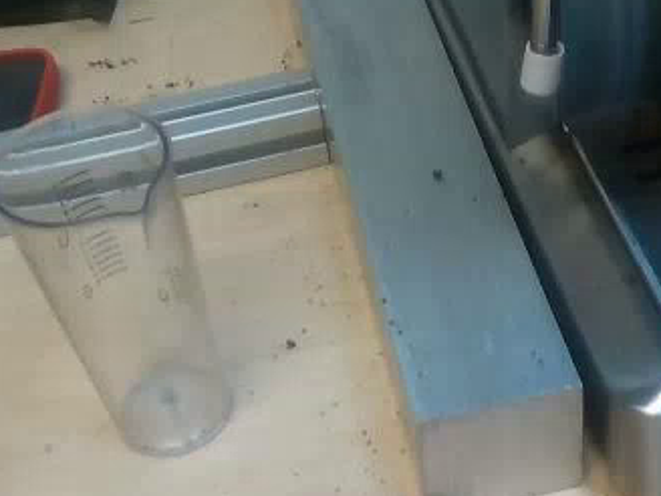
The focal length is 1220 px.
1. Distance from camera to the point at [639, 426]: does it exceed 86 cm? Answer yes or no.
no
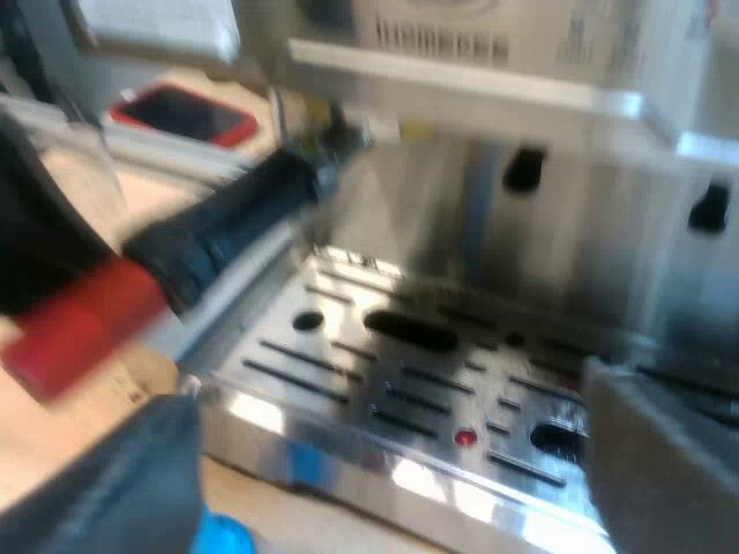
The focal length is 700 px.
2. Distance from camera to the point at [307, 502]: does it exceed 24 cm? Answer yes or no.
yes
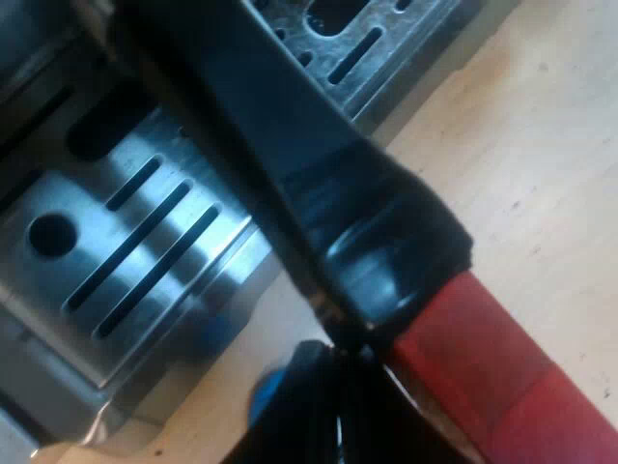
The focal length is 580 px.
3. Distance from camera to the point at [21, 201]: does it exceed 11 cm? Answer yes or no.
yes
